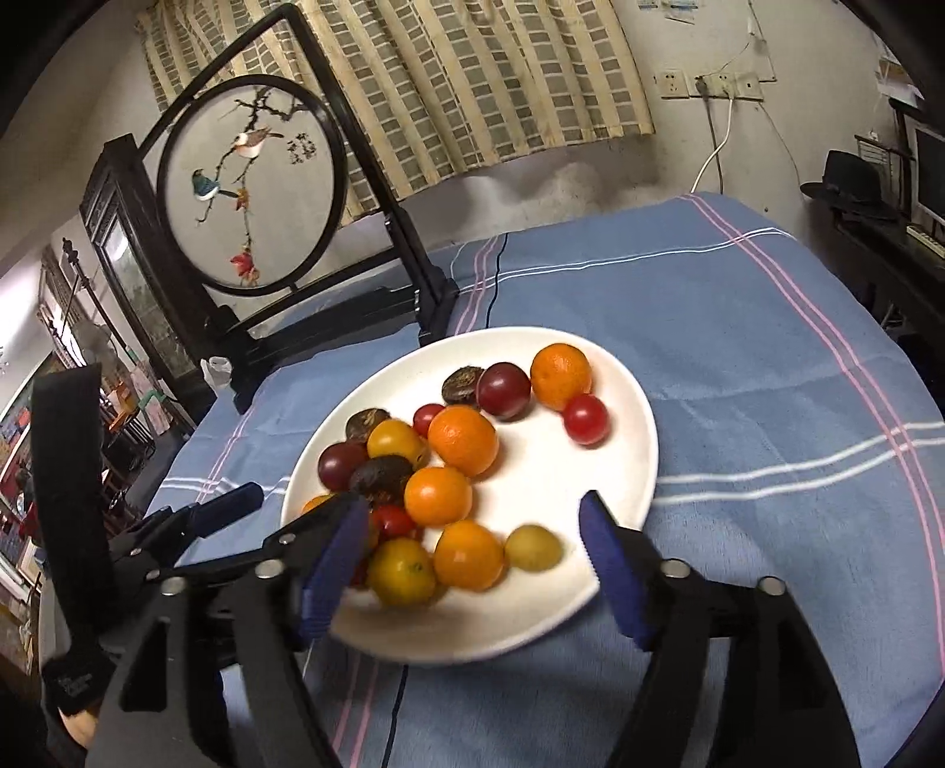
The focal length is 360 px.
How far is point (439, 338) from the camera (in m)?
0.383
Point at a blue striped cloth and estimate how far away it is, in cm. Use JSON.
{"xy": [785, 433], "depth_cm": 16.4}
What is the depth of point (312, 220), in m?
0.355
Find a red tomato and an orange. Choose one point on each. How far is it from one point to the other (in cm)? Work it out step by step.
Red tomato: at (585, 414), depth: about 20.3 cm
Orange: at (464, 438), depth: about 21.1 cm
Gap across the image: about 7.1 cm
Depth gap = 21.1 - 20.3 = 0.8 cm
Straight-line distance = sqrt(gap across the image^2 + depth gap^2) = sqrt(7.1^2 + 0.8^2) = 7.1 cm
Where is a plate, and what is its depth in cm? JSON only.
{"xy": [543, 475], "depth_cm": 21.7}
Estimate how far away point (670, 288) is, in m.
0.312
